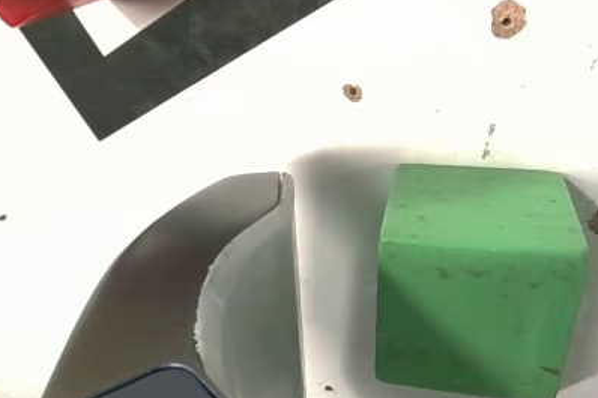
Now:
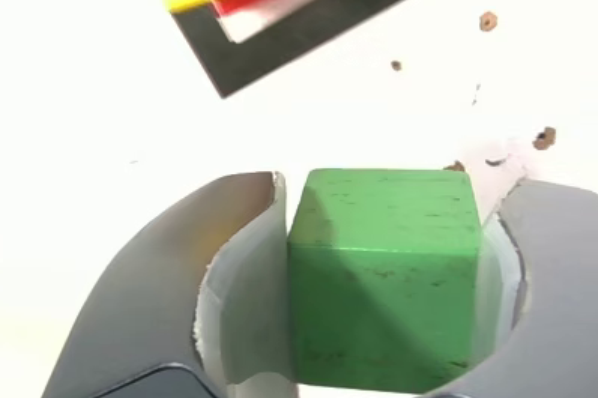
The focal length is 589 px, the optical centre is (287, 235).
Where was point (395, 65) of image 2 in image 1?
[351, 92]
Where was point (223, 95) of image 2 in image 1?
[101, 135]
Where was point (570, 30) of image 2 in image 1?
out of view
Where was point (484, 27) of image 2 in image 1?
[501, 30]
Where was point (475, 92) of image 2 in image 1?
[488, 137]
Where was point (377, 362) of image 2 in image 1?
moved
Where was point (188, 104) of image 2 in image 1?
[57, 144]
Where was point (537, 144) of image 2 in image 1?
[594, 226]
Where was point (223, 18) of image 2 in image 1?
[79, 16]
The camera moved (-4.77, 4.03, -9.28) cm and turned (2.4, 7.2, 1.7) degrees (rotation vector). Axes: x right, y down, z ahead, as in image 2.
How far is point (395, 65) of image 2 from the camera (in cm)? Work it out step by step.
Same point in image 1: (351, 92)
Lens distortion: small
Corrected for the turn = (351, 92) rotated by (-2.4, -7.2, -1.7) degrees = (273, 118)
Shift in x = 273 - 395 = -122 px
Pixels from centre = 273 - 287 = -14 px
Depth = (focal length * move right - pixels from centre * move ahead) / shift = (589 * (-4.77) - (-14) * (-9.28)) / (-122) = (-2809.53 - 129.92) / (-122) = -2939.45 / (-122) = 24.1 cm
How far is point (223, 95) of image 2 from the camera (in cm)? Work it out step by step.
Same point in image 1: (101, 135)
Lens distortion: small
Corrected for the turn = (101, 135) rotated by (-2.4, -7.2, -1.7) degrees = (15, 163)
Shift in x = 15 - 223 = -208 px
Pixels from centre = 15 - 287 = -272 px
Depth = (focal length * move right - pixels from centre * move ahead) / shift = (589 * (-4.77) - (-272) * (-9.28)) / (-208) = (-2809.53 - 2524.16) / (-208) = -5333.69 / (-208) = 25.6 cm
